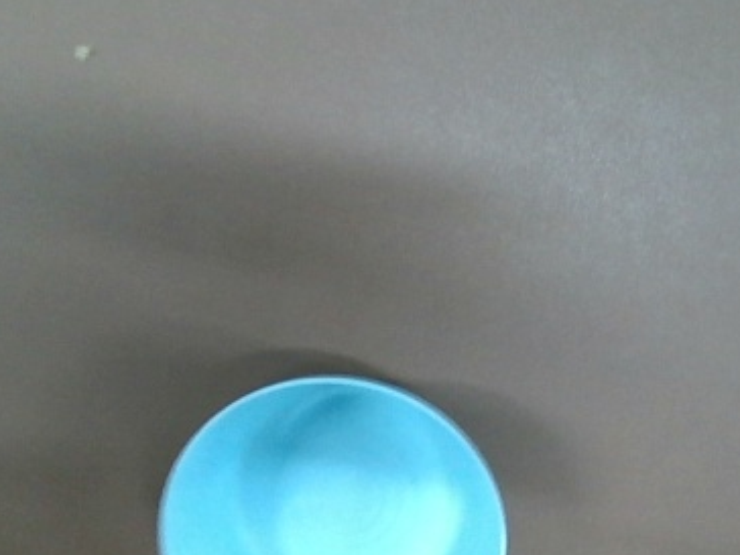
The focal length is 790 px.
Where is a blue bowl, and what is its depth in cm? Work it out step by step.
Position in the image: (334, 527)
Opposite edges: (159, 536), (505, 536)
Apparent size = 505 - 159 = 346 px
Actual size ~ 12.6 cm
Depth = focal length * actual size / apparent size = 790 * 12.6 / 346 = 28.8 cm
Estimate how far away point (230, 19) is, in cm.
27.3
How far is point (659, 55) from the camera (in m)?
0.272
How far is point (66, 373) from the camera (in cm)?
30.6
